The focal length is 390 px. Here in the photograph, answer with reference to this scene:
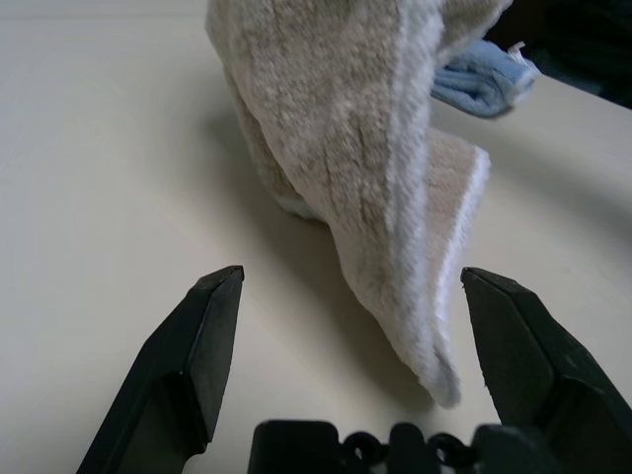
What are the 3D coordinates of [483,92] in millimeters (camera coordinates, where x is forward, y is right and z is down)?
(400, 173, -153)

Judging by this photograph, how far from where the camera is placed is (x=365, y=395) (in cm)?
13.9

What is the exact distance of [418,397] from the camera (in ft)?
0.48

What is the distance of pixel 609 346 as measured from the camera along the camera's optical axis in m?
0.19

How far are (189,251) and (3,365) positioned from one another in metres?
0.07

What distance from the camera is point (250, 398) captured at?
5.07 inches

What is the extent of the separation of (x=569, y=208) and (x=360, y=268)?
239 mm

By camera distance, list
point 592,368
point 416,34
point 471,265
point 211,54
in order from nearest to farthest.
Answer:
1. point 592,368
2. point 416,34
3. point 471,265
4. point 211,54

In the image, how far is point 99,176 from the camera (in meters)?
0.20

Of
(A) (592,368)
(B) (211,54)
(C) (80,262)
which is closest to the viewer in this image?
(A) (592,368)

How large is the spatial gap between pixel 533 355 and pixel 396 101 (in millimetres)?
77

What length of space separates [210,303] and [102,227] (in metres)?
0.11

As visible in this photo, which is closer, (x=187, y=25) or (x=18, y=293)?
(x=18, y=293)

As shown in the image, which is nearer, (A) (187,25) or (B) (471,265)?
(B) (471,265)

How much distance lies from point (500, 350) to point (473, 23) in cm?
17.9

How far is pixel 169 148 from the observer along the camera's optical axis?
9.11 inches

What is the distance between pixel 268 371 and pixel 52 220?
0.383ft

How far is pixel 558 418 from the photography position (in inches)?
2.93

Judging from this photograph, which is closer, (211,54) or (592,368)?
(592,368)

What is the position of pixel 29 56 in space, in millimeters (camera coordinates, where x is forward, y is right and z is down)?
(280, -208, -133)

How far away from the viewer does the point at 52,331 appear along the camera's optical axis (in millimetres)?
132

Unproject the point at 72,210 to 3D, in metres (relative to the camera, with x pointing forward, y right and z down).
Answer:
(0.176, -0.111, -0.013)

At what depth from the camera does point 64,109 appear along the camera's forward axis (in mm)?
238
